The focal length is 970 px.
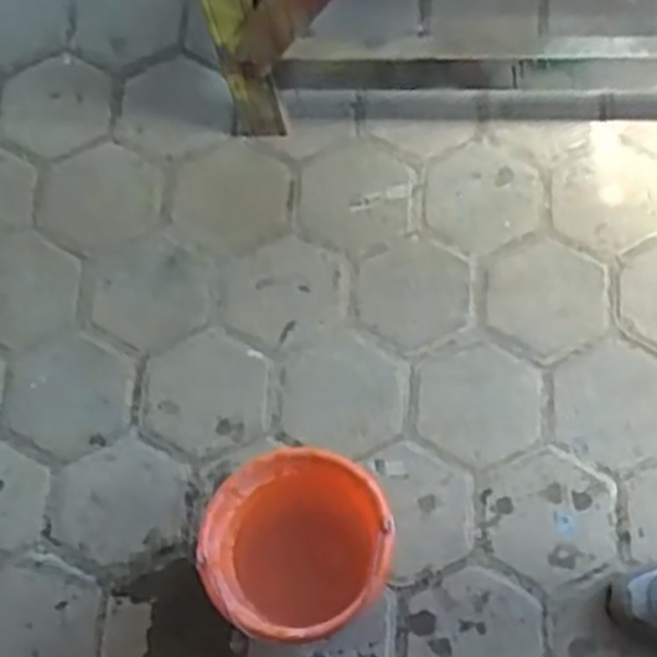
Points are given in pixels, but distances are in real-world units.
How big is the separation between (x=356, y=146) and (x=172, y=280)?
1.203 ft

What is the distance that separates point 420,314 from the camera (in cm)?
148.9

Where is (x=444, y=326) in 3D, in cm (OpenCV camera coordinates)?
(17.7, -0.1, 147.5)

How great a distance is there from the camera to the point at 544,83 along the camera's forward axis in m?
1.48

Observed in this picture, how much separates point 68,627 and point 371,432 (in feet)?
1.65

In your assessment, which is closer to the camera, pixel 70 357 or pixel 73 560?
pixel 73 560

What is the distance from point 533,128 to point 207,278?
1.877 ft

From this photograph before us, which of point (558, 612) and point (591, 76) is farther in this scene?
point (591, 76)

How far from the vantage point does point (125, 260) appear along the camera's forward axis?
1572 mm

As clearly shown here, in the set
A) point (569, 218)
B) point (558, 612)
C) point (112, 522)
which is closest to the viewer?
point (558, 612)

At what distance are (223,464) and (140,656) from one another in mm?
291

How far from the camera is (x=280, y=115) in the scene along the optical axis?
5.239 feet

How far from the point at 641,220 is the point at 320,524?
0.69 m

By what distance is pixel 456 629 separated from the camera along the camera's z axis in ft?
4.15

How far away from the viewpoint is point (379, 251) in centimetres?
154.0

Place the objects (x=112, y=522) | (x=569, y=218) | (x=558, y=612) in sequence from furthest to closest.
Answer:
(x=569, y=218), (x=112, y=522), (x=558, y=612)

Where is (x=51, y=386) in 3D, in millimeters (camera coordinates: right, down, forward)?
(-413, 91, 1507)

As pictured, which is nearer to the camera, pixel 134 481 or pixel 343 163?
pixel 134 481

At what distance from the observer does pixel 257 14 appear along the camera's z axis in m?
1.39

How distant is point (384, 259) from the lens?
153.1 centimetres

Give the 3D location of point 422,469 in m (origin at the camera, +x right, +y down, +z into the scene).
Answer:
(0.135, 0.203, 1.379)

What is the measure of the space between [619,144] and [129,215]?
781 millimetres

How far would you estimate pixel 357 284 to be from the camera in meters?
1.52
